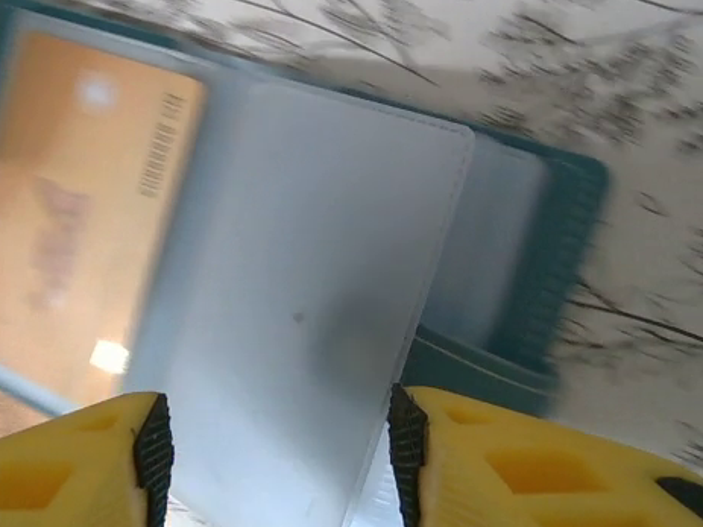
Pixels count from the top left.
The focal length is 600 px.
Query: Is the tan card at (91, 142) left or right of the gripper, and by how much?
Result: Left by 1.8 inches
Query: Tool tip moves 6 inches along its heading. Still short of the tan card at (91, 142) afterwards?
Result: Nope
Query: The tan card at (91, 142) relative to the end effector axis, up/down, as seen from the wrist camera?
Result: Up by 0.8 inches
